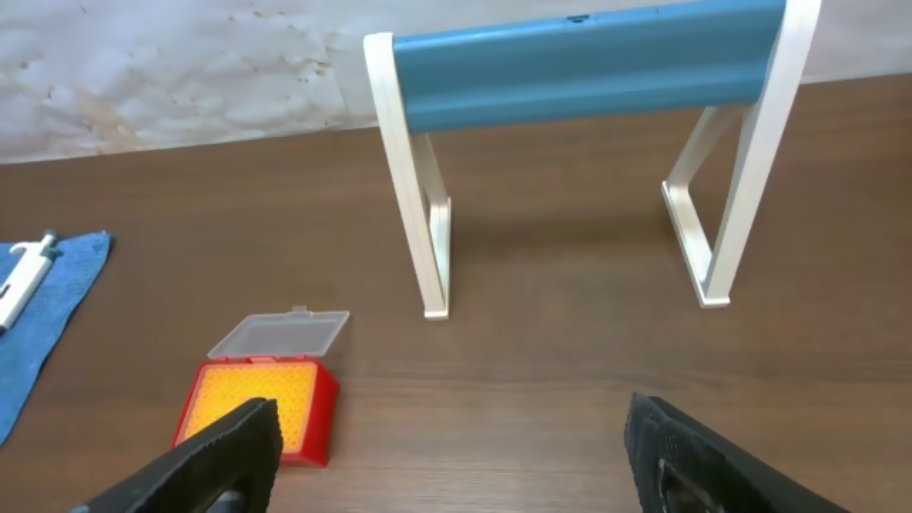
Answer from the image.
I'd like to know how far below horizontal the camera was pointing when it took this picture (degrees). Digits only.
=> 54
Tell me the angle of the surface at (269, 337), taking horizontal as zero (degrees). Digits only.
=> 13
